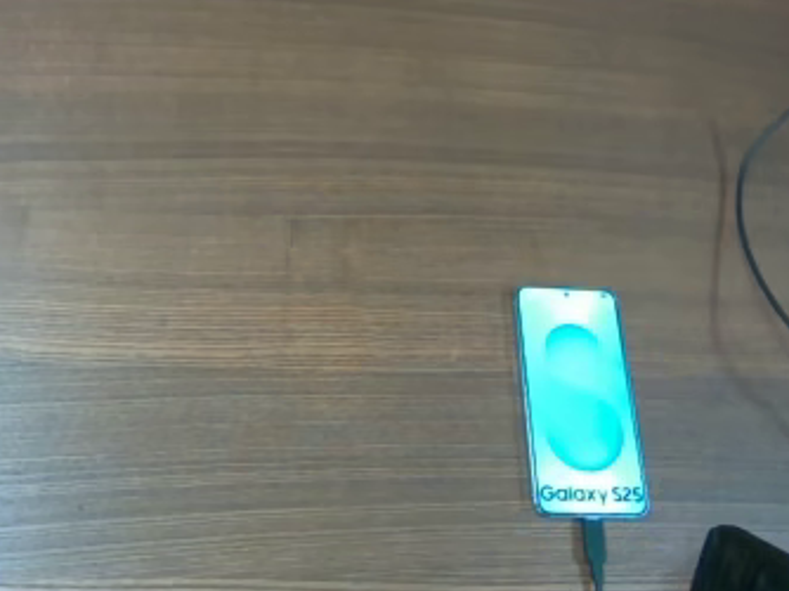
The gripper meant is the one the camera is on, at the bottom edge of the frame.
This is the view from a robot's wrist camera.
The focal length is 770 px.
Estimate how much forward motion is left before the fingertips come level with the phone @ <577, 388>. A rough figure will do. I'd say 33 centimeters.
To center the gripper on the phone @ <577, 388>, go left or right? From what I can see, right.
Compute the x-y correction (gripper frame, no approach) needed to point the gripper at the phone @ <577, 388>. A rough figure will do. The gripper should go 16 centimeters to the right and 19 centimeters down.
